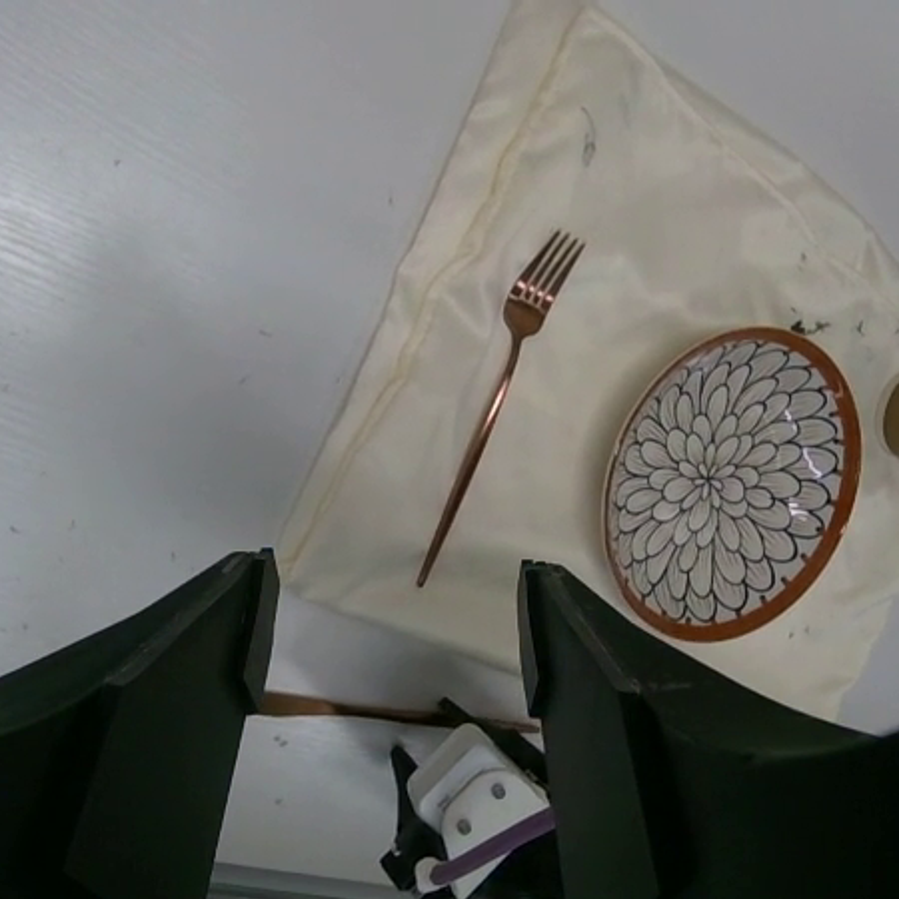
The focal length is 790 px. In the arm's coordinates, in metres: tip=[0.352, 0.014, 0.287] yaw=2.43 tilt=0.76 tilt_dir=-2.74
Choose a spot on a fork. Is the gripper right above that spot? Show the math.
Fork: at (528, 304)
Spot straight below the gripper: (206, 412)
Error right in the image ~ 0.176 m
Error up in the image ~ 0.054 m
Image right, in the arm's axes = (cos(yaw), sin(yaw)) = (cos(2.43), sin(2.43)) = (-0.757, 0.653)
Image up, in the arm's axes = (-sin(yaw), cos(yaw)) = (-0.653, -0.757)
Move = error right * image right + error up * image up = 0.176 * (-0.757, 0.653) + 0.054 * (-0.653, -0.757) = (-0.168, 0.074) m
Goal = tip + move = (0.352, 0.014) + (-0.168, 0.074) = (0.184, 0.088) m
Length of the move = sqrt((-0.168)**2 + 0.074**2) = 0.184 m
Lined up (within 0.02 m)? 0.184 >= 0.02, so no
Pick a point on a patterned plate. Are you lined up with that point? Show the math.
Patterned plate: at (732, 484)
Spot straight below the gripper: (206, 412)
Error right in the image ~ 0.339 m
Error up in the image ~ -0.062 m
Image right, in the arm's axes = (cos(yaw), sin(yaw)) = (cos(2.43), sin(2.43)) = (-0.757, 0.653)
Image up, in the arm's axes = (-sin(yaw), cos(yaw)) = (-0.653, -0.757)
Move = error right * image right + error up * image up = 0.339 * (-0.757, 0.653) + (-0.062) * (-0.653, -0.757) = (-0.216, 0.268) m
Goal = tip + move = (0.352, 0.014) + (-0.216, 0.268) = (0.136, 0.282) m
Length of the move = sqrt((-0.216)**2 + 0.268**2) = 0.344 m
Lined up (within 0.02 m)? 0.344 >= 0.02, so no
